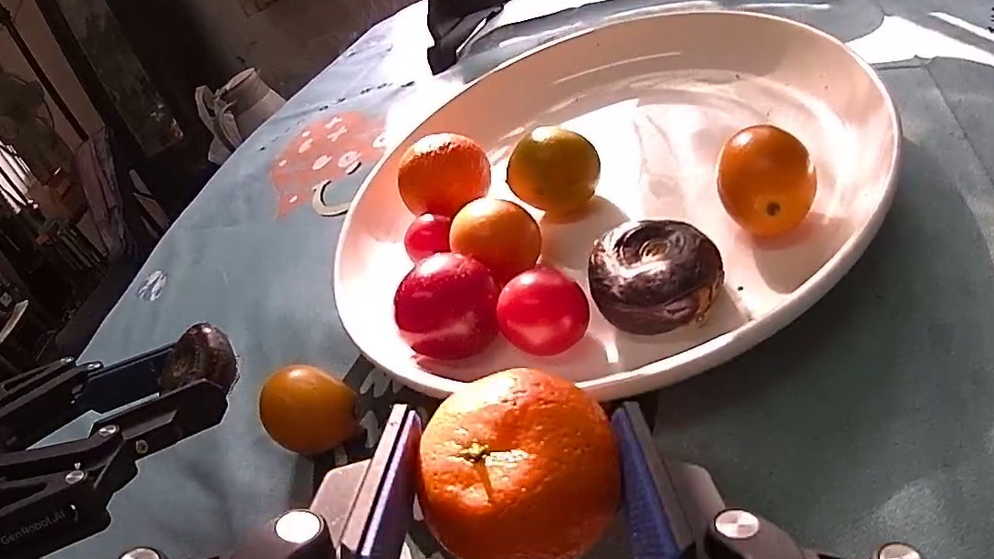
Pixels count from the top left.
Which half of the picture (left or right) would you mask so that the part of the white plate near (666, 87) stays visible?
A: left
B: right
A

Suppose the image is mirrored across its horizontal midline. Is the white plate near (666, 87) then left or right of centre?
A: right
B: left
A

